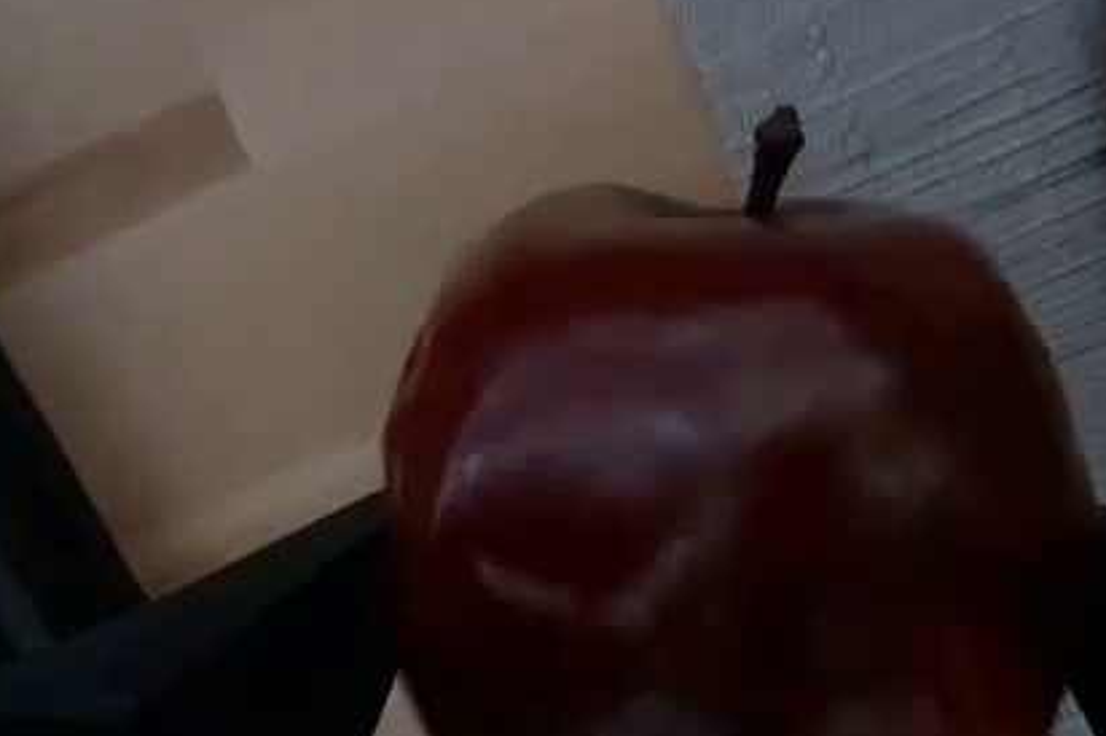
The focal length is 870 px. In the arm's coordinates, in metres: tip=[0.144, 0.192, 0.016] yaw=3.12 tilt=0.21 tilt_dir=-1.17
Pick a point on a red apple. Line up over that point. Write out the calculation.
Red apple: pixel (747, 514)
Where the gripper would land: (741, 538)
Offset right in the picture: about 0.001 m
Offset up in the picture: about 0.015 m
Picture right, in the arm's axes = (cos(yaw), sin(yaw)) = (cos(3.12), sin(3.12)) = (-1.000, 0.022)
Picture up, in the arm's axes = (-sin(yaw), cos(yaw)) = (-0.022, -1.000)
Move = offset right * picture right + offset up * picture up = 0.001 * (-1.000, 0.022) + 0.015 * (-0.022, -1.000) = (-0.001, -0.015) m
Goal = tip + move = (0.144, 0.192) + (-0.001, -0.015) = (0.143, 0.177) m
Distance to move = sqrt((-0.001)^2 + (-0.015)^2) = 0.015 m
Lined up before moving (within 0.02 m)? 0.015 < 0.02, so yes
